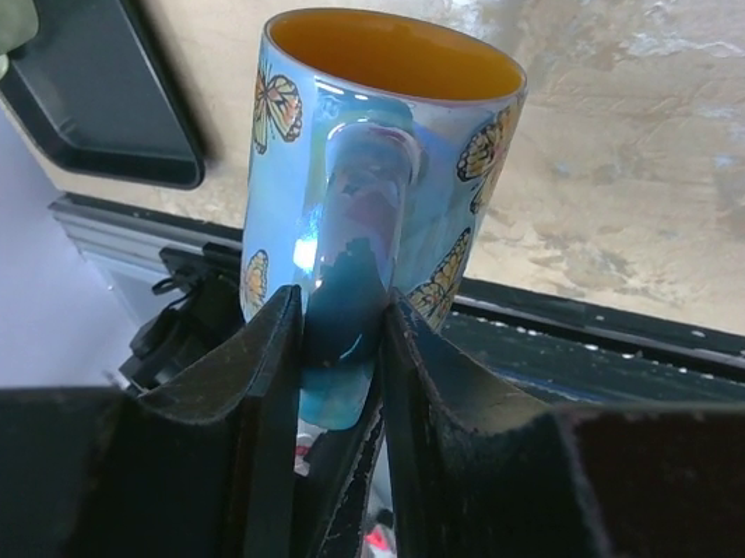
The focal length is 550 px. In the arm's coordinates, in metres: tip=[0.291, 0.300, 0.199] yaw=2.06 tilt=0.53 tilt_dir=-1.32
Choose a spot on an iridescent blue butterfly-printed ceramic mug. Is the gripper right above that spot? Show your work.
Iridescent blue butterfly-printed ceramic mug: at (449, 209)
Where the gripper would land: (534, 37)
Offset right in the picture ≈ 0.017 m (measured parallel to the ground, though from here the point appears left of the landing spot)
Offset up in the picture ≈ 0.015 m (measured parallel to the ground, though from here the point appears below the landing spot)
Picture right, in the arm's axes = (cos(yaw), sin(yaw)) = (cos(2.06), sin(2.06)) = (-0.470, 0.883)
Picture up, in the arm's axes = (-sin(yaw), cos(yaw)) = (-0.883, -0.470)
Move = offset right * picture right + offset up * picture up = 0.017 * (-0.470, 0.883) + 0.015 * (-0.883, -0.470) = (-0.021, 0.008) m
New position = tip + move = (0.291, 0.300) + (-0.021, 0.008) = (0.270, 0.308) m
Length of the move = sqrt((-0.021)^2 + 0.008^2) = 0.022 m
Lined up (within 0.02 m)? 0.022 >= 0.02, so no
